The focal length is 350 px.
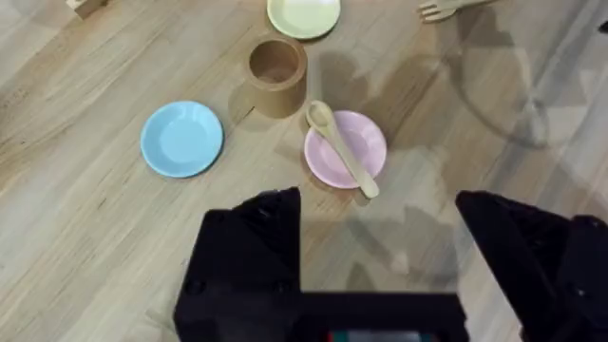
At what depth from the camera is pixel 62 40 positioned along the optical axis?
0.377 metres

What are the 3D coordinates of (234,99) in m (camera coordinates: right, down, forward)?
(-0.070, -0.078, 0.359)

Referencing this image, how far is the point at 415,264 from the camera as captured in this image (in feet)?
1.039

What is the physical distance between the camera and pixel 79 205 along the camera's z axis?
0.330 m

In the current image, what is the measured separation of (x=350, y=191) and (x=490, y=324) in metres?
0.169

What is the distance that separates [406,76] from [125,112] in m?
0.294

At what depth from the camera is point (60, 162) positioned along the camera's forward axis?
341 millimetres

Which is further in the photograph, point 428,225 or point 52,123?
point 52,123

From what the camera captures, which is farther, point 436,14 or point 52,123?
point 436,14

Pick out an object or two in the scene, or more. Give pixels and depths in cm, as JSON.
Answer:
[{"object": "empty cup", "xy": [276, 65], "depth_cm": 34.5}, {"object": "pale wooden spoon", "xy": [343, 147], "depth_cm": 33.1}]

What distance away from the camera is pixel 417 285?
312 millimetres

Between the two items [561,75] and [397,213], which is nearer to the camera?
[397,213]

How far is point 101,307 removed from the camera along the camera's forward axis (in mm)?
306

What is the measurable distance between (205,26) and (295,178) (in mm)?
200

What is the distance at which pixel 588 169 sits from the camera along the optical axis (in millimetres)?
341

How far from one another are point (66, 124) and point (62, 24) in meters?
0.123

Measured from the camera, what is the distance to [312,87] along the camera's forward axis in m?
0.363

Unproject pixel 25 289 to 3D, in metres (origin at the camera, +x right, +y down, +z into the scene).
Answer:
(-0.248, 0.103, 0.310)
